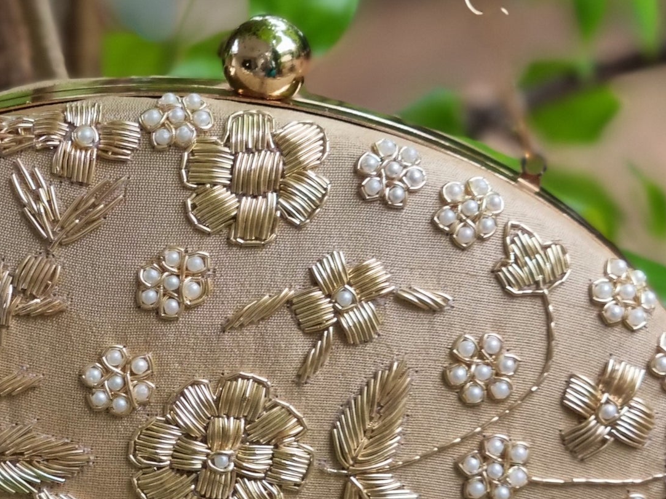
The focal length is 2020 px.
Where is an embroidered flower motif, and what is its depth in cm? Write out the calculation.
Location: (219, 457)
Edge pixels: (138, 494), (301, 417)
Apparent size = √((301 − 138)² + (494 − 417)²) = 180 px
True size ≈ 3.6 cm
Depth = focal length × true size / apparent size = 2020 × 3.6 / 180 = 40.4 cm
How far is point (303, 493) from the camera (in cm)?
40.5
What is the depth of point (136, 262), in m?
0.40
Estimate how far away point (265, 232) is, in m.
0.40
